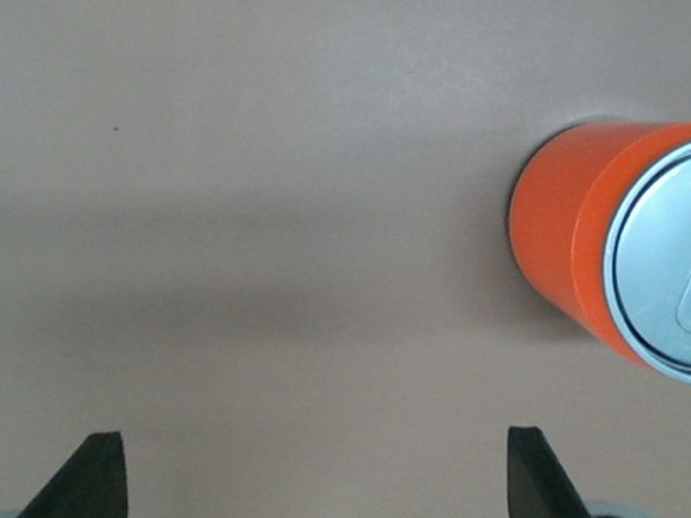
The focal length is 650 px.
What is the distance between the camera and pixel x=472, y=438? About 65.3 centimeters.
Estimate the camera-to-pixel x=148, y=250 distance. About 61.2 centimeters.
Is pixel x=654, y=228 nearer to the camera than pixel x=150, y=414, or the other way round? Pixel x=654, y=228.
